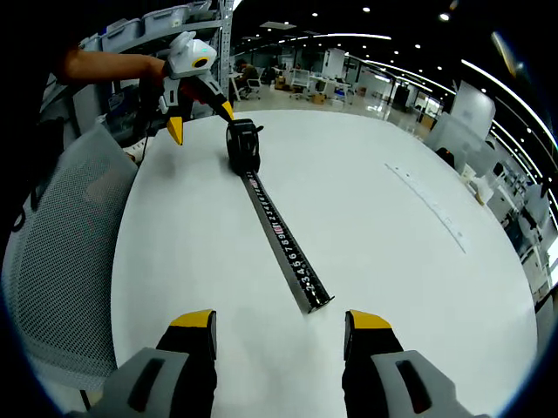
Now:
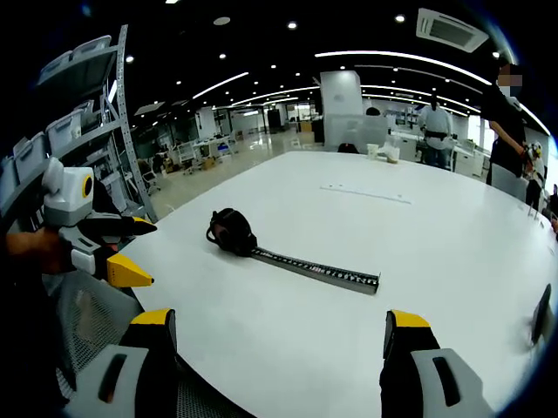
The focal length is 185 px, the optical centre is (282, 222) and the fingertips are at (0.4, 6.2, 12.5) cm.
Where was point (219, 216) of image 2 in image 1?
[233, 122]
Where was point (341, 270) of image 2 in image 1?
[299, 252]
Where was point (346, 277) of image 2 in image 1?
[296, 265]
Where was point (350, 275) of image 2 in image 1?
[302, 266]
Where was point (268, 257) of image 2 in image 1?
[253, 186]
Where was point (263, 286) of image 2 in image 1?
[220, 208]
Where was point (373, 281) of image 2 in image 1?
[318, 298]
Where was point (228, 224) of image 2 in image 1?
[236, 132]
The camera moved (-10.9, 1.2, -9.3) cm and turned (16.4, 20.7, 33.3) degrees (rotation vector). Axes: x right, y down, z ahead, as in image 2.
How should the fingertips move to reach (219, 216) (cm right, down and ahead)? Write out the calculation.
Match in image 1: (233, 122)
Lens distortion: too large to triangulate
Depth by eye ~ 33.5 cm
Right of the camera ~ -11.9 cm
Down from the camera ~ -1.1 cm
From the fingertips = (right, down, depth) - fingertips = (-11.9, -1.1, 33.5) - (0.4, 6.2, 12.5) = (-12.3, -7.3, 21.0) cm
Is that point where the fingertips would close? no
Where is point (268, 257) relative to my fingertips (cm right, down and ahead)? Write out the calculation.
Match in image 1: (253, 186)
Lens distortion: small
Without the rotation = (253, 186) rotated by (-16.4, -20.7, -33.3) degrees = (179, 282)
Parallax in x = 179 - 268 = -89 px
Pixels from centre = 179 - 282 = -103 px
Depth = (focal length * move right - pixels from centre * move ahead) / parallax = (185 * (-10.9) - (-103) * (-9.3)) / (-89) = (-2016.5 - 957.9) / (-89) = -2974.4 / (-89) = 33.4 cm
Right of the camera = (x - centre x) * depth / focal length = (268 - 282) * 33.4 / 185 = -2.5 cm
Down from the camera = (y - centre y) * depth / focal length = (257 - 222) * 33.4 / 185 = 6.3 cm
From the fingertips = (right, down, depth) - fingertips = (-2.5, 6.3, 33.4) - (0.4, 6.2, 12.5) = (-2.9, 0.1, 20.9) cm
Is that point where the fingertips would close? no
